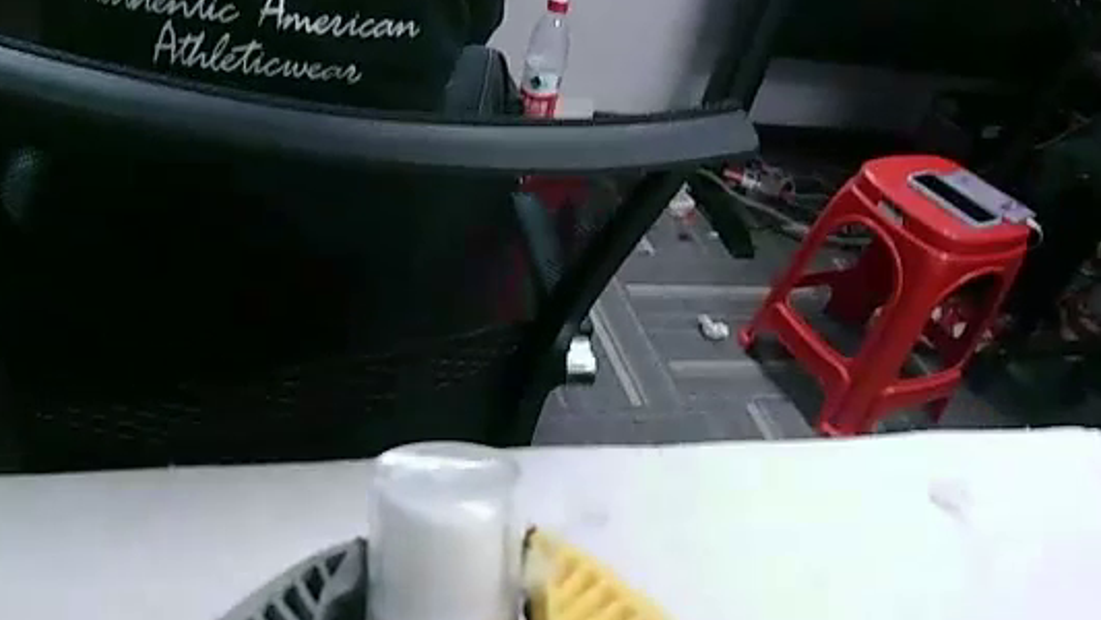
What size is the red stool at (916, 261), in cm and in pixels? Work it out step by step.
True span ≈ 47.0 cm
Edges: (824, 399), (974, 176)
Span in pixels = sqrt((974 - 824)^2 + (399 - 176)^2) = 269 px
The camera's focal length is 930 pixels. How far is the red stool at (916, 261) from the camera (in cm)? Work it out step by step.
Depth = focal length * true span / span in pixels = 930 * 47.0 / 269 = 162.5 cm
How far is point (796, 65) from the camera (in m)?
2.23
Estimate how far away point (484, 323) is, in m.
0.73
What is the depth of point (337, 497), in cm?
50.4
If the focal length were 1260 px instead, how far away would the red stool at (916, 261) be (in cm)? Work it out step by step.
Depth = focal length * true span / span in pixels = 1260 * 47.0 / 269 = 220.1 cm
